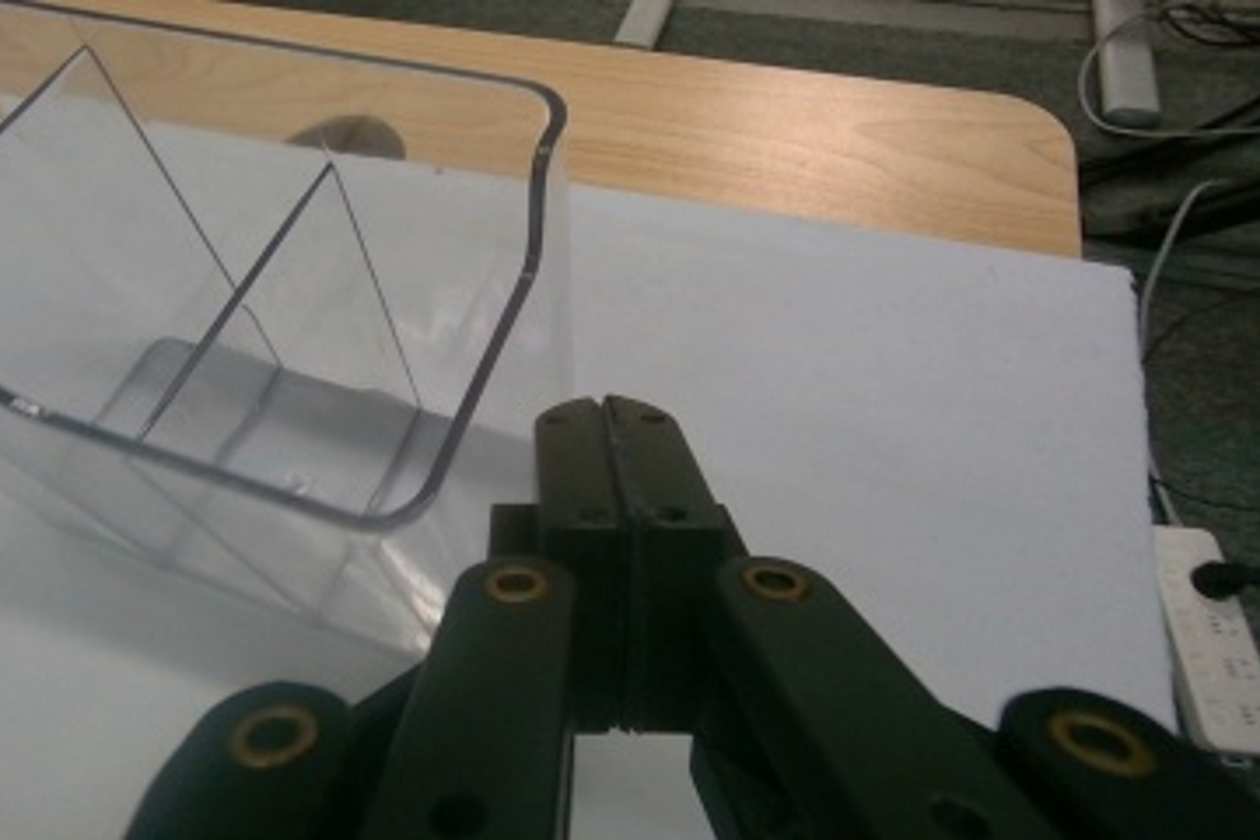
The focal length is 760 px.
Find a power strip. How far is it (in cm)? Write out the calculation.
Position in the image: (1216, 631)
Edges: (1192, 530), (1236, 753)
Apparent size = √((1236 − 1192)² + (753 − 530)²) = 227 px
Real size ≈ 21.6 cm
Depth = focal length × real size ÷ apparent size = 760 × 21.6 ÷ 227 = 72.3 cm
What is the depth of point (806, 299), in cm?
20.4
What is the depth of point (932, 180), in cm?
25.1
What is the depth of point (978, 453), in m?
0.179
